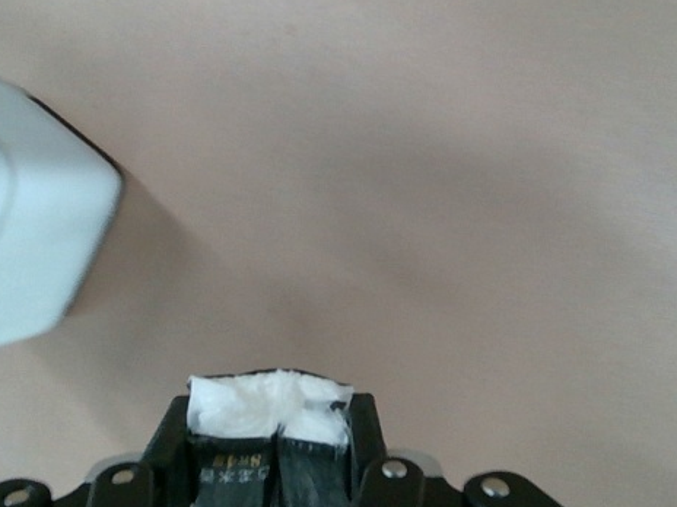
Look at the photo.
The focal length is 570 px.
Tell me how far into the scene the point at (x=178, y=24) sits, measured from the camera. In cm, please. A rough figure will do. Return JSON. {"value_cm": 34}
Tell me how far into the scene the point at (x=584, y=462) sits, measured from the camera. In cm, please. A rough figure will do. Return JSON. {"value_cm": 28}
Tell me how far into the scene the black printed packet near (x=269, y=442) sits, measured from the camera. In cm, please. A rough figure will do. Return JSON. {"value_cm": 14}
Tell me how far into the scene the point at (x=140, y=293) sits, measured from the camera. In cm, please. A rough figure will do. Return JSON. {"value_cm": 37}
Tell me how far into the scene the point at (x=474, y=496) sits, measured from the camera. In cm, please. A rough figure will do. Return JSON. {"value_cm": 11}
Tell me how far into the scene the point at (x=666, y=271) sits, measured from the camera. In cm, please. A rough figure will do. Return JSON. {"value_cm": 26}
